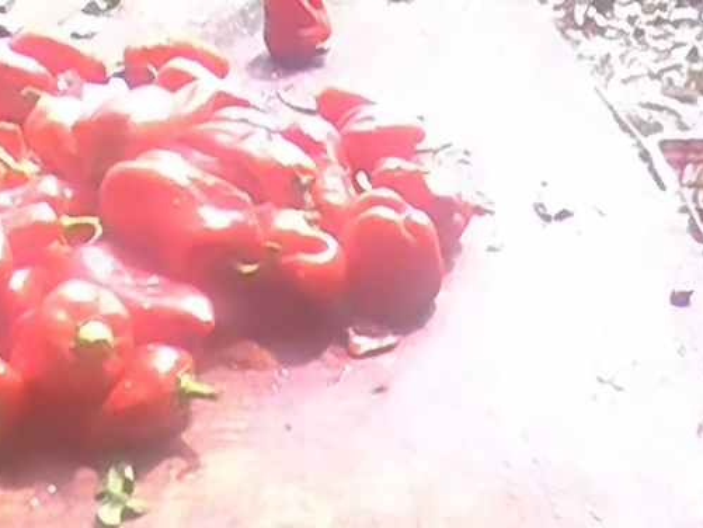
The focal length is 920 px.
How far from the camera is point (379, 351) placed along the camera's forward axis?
0.746 meters

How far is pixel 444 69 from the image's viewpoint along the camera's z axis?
1383 mm

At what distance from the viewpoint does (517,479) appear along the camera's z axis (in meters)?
0.626

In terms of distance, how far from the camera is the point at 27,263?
756 millimetres

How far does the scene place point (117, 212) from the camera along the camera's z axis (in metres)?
0.760

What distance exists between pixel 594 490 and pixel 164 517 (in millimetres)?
284

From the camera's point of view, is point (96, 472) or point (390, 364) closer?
point (96, 472)

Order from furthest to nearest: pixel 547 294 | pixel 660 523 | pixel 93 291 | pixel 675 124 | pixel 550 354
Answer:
pixel 675 124, pixel 547 294, pixel 550 354, pixel 93 291, pixel 660 523

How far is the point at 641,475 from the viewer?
2.037 feet

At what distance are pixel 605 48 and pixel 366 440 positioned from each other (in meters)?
1.894

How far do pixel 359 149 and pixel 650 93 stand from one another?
1.437 m

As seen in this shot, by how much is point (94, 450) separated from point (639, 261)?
0.502m

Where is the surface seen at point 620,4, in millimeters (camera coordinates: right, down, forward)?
(742, -713, 2511)

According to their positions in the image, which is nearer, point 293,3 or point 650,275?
point 650,275

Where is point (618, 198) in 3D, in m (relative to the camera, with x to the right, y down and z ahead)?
(0.282, -0.069, 0.965)

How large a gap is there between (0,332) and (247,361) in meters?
0.185

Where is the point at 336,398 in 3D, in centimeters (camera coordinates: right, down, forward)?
(-1.2, 10.2, 70.1)

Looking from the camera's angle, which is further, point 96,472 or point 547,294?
point 547,294

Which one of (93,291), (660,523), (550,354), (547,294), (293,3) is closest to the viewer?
(660,523)

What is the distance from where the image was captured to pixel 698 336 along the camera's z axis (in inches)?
29.28

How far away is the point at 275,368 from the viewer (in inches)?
28.71

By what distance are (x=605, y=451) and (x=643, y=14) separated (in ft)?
6.734

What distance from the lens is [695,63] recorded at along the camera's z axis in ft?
7.025
